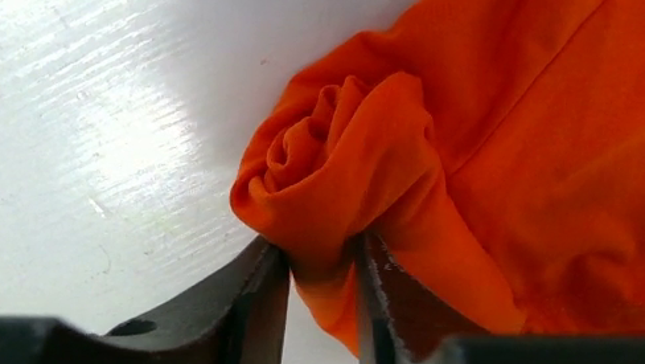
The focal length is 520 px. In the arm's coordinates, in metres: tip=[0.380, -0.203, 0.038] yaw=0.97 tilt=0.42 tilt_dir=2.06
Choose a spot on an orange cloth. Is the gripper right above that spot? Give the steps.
Orange cloth: at (549, 139)
Spot straight below the gripper: (322, 234)
Offset right in the image ≈ 0.073 m
Offset up in the image ≈ 0.019 m
Image right, in the arm's axes = (cos(yaw), sin(yaw)) = (cos(0.97), sin(0.97)) = (0.565, 0.825)
Image up, in the arm's axes = (-sin(yaw), cos(yaw)) = (-0.825, 0.565)
Move = offset right · image right + offset up · image up = 0.073 · (0.565, 0.825) + 0.019 · (-0.825, 0.565) = (0.026, 0.071) m
New position = tip + move = (0.380, -0.203) + (0.026, 0.071) = (0.406, -0.132) m
Distance to move = √(0.026² + 0.071²) = 0.076 m
Lined up (within 0.02 m)? 0.076 ≥ 0.02, so no
